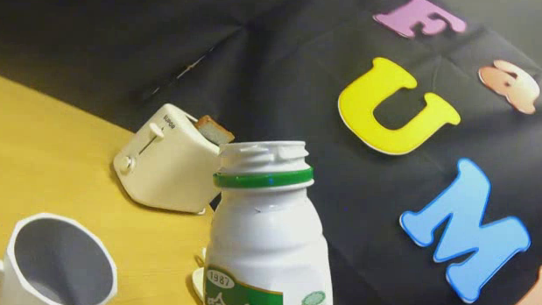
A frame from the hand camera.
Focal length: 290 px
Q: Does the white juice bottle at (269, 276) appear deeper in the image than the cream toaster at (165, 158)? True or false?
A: false
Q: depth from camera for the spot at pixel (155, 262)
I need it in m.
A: 0.410 m
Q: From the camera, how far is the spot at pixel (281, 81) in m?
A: 1.084 m
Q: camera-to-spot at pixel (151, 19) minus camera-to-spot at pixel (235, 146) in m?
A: 0.856 m
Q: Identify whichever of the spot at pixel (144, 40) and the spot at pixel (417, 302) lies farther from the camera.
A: the spot at pixel (144, 40)
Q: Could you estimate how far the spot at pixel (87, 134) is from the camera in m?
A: 0.681 m
